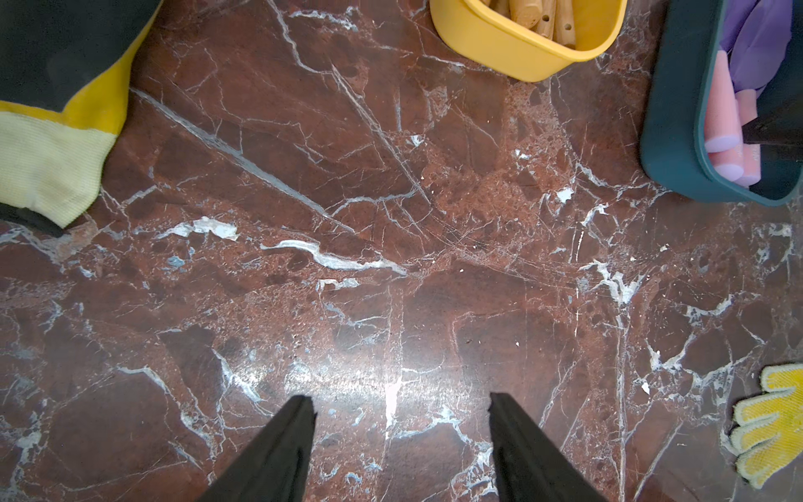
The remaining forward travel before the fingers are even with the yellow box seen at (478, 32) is 212 millimeters.
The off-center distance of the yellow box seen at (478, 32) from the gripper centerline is 63 millimeters right.
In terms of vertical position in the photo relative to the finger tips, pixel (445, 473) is further down.
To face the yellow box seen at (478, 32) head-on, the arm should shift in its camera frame up.
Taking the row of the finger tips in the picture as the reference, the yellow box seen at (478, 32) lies above it.
